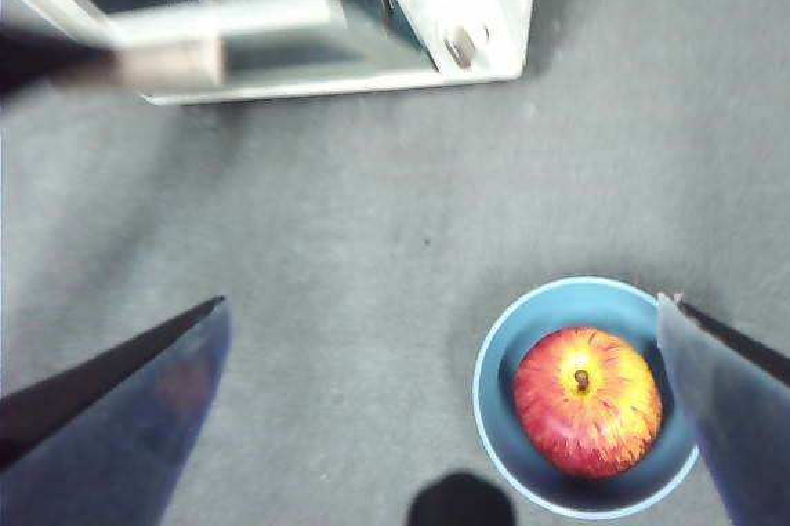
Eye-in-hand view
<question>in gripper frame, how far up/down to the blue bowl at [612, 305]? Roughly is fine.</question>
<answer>Shift 0.12 metres down.</answer>
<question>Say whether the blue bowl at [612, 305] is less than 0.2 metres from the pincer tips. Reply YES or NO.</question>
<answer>NO</answer>
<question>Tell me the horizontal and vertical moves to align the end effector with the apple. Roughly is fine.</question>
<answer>You'd go 0.07 metres right and 0.13 metres down.</answer>
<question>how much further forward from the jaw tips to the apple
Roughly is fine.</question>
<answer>Around 0.14 metres to go.</answer>
